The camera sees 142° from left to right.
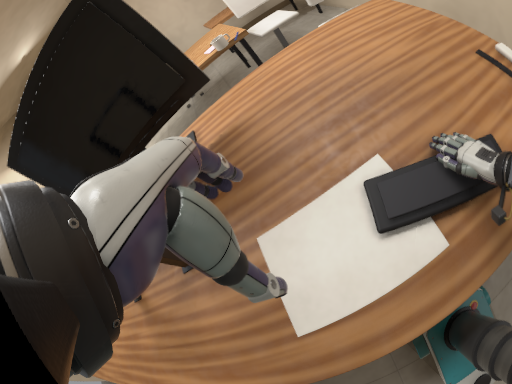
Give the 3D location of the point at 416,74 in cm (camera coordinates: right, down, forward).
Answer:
(47.6, -34.9, 40.9)

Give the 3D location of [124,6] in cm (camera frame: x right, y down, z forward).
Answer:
(-38.2, -53.9, 33.4)

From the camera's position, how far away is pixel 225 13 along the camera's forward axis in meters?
2.103

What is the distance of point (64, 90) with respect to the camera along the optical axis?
0.415 meters

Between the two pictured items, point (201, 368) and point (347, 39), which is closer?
point (201, 368)

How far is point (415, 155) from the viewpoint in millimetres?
361

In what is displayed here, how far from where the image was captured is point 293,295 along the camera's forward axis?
0.401 m

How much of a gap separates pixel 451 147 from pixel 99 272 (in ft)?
1.661

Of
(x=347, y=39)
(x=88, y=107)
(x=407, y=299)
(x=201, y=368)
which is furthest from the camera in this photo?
(x=347, y=39)

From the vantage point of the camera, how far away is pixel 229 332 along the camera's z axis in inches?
17.37

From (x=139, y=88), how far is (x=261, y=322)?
774mm

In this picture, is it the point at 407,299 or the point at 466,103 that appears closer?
the point at 407,299

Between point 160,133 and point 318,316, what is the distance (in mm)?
3581

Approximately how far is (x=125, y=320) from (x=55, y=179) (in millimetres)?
728

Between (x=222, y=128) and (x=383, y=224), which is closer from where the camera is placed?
(x=383, y=224)

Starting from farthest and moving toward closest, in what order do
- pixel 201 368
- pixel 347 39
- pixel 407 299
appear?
pixel 347 39
pixel 201 368
pixel 407 299

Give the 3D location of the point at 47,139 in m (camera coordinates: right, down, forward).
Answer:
(-0.808, -0.203, 0.486)

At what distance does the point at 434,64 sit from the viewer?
1.241 feet

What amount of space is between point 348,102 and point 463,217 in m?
0.424

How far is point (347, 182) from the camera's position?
43.3cm

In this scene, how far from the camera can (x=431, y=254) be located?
27.7 centimetres

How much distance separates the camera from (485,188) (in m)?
0.227

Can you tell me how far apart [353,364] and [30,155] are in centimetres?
124.8
